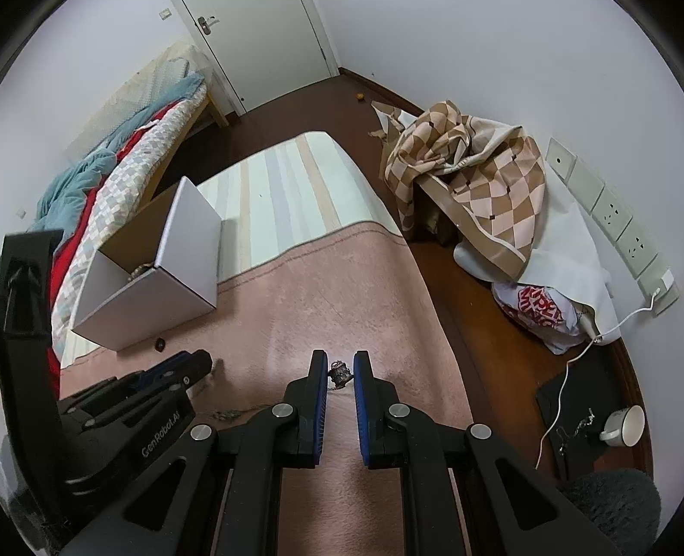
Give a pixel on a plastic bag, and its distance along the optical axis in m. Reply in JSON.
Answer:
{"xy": [540, 312], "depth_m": 0.376}

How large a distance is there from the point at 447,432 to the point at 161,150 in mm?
1205

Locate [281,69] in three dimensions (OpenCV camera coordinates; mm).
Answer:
(-492, -1732, 1659)

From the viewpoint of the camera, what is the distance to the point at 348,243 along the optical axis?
0.678 feet

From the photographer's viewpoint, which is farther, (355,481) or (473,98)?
(473,98)

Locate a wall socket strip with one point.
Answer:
[617, 226]

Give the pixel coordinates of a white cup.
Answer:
(622, 425)

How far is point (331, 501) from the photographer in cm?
11.5

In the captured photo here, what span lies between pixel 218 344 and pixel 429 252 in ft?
2.031

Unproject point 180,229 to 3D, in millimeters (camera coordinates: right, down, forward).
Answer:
(-134, -42, 190)

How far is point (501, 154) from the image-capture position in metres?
0.474

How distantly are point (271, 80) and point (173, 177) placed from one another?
1.130 metres

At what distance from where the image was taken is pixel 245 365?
0.177m

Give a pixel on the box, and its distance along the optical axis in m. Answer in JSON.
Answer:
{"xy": [147, 304], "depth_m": 0.180}

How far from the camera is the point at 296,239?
0.224 meters

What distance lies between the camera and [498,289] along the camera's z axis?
1.677ft

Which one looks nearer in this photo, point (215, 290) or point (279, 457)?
point (279, 457)

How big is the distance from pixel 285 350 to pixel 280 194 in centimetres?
16.6

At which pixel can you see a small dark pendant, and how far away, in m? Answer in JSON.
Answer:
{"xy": [339, 372], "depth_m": 0.125}

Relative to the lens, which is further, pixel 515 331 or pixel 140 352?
pixel 515 331

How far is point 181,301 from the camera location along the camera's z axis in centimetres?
19.0

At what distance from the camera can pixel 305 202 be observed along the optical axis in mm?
246
